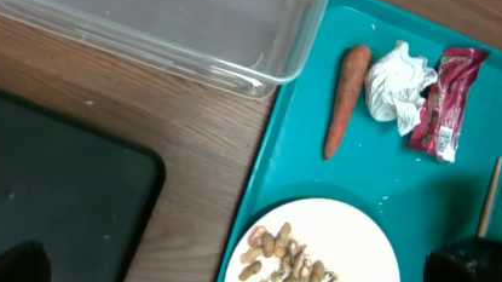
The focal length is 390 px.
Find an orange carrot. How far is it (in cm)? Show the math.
Position in the image: (356, 62)
Edges: (329, 157), (361, 45)
Span in pixels = sqrt((361 - 329)^2 + (157 - 45)^2) = 116 px
True span: about 12.3 cm
Distance from the camera = focal length * true span / span in pixels = 390 * 12.3 / 116 = 41.4 cm
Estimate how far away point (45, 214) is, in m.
0.381
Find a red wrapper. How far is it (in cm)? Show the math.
Position in the image: (434, 139)
Edges: (431, 152), (465, 48)
Span in pixels = sqrt((465 - 431)^2 + (152 - 48)^2) = 109 px
True span: about 12.3 cm
Distance from the camera = focal length * true span / span in pixels = 390 * 12.3 / 109 = 44.0 cm
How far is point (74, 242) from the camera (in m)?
0.384
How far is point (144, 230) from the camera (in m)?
0.396
